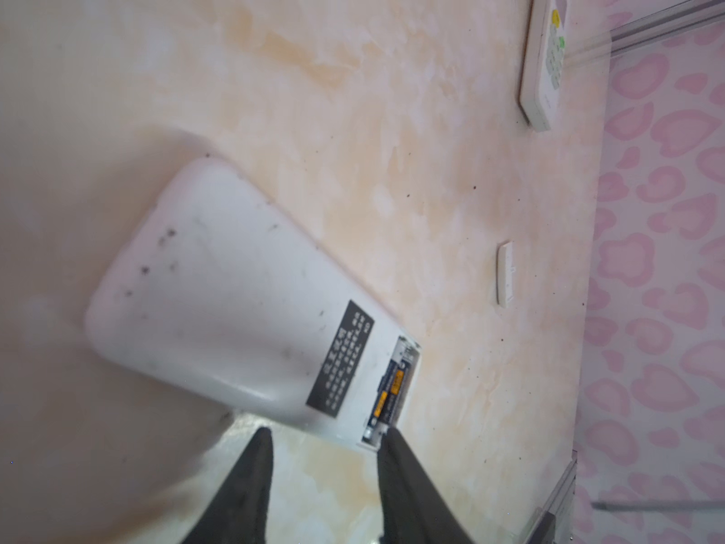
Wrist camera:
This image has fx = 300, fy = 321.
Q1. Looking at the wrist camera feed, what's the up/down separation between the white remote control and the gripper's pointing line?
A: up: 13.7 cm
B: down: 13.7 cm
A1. A

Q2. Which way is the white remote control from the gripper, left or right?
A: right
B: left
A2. A

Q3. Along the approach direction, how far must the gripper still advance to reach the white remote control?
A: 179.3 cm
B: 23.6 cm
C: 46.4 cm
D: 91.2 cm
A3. B

